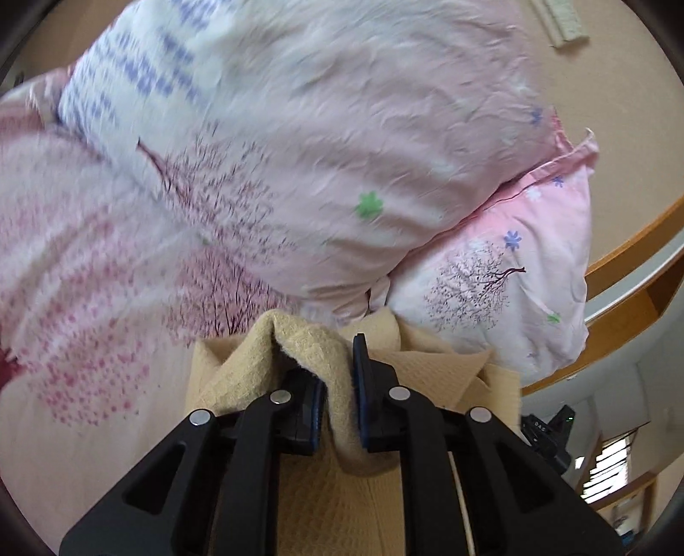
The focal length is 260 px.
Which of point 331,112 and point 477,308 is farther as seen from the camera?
point 477,308

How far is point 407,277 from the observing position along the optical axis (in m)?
0.303

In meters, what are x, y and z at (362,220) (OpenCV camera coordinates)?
(0.016, -0.043, 0.195)

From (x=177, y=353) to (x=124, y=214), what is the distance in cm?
11.1

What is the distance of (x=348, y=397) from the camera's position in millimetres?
82

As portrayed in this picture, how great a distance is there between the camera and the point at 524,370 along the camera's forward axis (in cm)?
35.7

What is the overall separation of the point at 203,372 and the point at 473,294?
28.9cm

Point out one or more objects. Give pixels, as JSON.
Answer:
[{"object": "beige waffle-knit garment", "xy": [342, 505]}, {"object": "pink floral bedsheet", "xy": [86, 325]}]

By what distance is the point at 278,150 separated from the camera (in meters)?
0.148

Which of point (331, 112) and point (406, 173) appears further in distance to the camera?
point (406, 173)

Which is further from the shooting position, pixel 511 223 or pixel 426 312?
pixel 426 312

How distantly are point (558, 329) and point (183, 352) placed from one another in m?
0.426

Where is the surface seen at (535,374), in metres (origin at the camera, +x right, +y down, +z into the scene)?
(0.363, 0.181, 0.369)

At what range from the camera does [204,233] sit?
0.579 ft

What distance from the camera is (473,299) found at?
0.954ft

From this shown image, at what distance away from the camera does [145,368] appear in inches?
4.76

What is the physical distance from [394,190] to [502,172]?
12.7 cm

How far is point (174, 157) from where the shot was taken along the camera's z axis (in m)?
0.132
